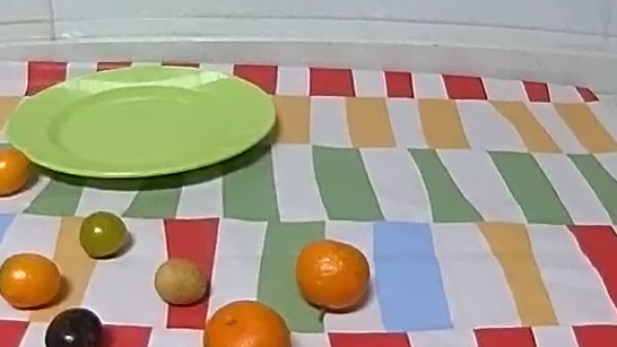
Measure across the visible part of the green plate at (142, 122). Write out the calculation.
Physical size: about 22.1 cm
Edges: (6, 139), (274, 105)
Size in pixels = sqrt((274 - 6)^2 + (139 - 105)^2) = 270 px
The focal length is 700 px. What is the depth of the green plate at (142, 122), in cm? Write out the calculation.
Depth = focal length * physical size / size in pixels = 700 * 22.1 / 270 = 57.3 cm
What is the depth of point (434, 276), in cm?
39.9
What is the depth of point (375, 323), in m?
0.364
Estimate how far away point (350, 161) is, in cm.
53.1
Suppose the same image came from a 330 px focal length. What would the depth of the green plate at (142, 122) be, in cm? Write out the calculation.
Depth = focal length * physical size / size in pixels = 330 * 22.1 / 270 = 27.0 cm
